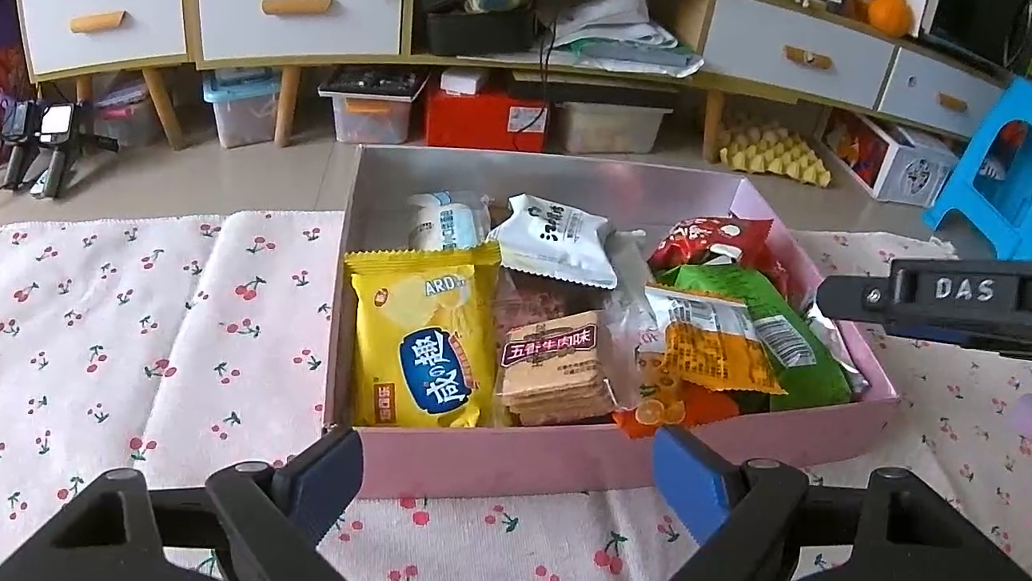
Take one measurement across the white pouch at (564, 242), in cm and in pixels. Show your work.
Actual size ≈ 5.4 cm
Edge pixels: (496, 227), (605, 251)
Apparent size = √((605 − 496)² + (251 − 227)²) = 112 px
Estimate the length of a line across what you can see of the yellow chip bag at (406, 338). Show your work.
Actual size ≈ 5.3 cm
Edge pixels: (356, 341), (494, 334)
Apparent size = √((494 − 356)² + (341 − 334)²) = 138 px
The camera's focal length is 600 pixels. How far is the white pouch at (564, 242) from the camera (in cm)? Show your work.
Distance = focal length × actual size ÷ apparent size = 600 × 5.4 ÷ 112 = 28.9 cm
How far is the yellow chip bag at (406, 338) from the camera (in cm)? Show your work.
Distance = focal length × actual size ÷ apparent size = 600 × 5.3 ÷ 138 = 23.0 cm
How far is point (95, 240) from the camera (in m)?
0.311
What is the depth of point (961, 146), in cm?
119.0
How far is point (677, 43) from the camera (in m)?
1.008
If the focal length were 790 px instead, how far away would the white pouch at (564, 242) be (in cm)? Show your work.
Distance = focal length × actual size ÷ apparent size = 790 × 5.4 ÷ 112 = 38.1 cm
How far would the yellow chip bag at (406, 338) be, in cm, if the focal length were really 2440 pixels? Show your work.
Distance = focal length × actual size ÷ apparent size = 2440 × 5.3 ÷ 138 = 93.7 cm
